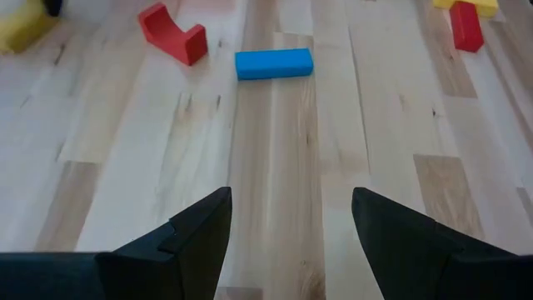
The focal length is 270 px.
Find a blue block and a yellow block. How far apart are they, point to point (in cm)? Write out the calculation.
Blue block: at (271, 63), depth: about 26.3 cm
Yellow block: at (28, 23), depth: about 26.0 cm
Gap in the image plane: about 23.9 cm
Depth gap = 26.3 - 26.0 = 0.3 cm
Straight-line distance = sqrt(gap in the image plane^2 + depth gap^2) = sqrt(23.9^2 + 0.3^2) = 23.9 cm
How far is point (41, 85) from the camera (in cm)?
24.5
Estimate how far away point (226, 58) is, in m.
0.281
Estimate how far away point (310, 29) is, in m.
0.313
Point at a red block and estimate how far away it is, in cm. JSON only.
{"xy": [469, 42], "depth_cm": 31.1}
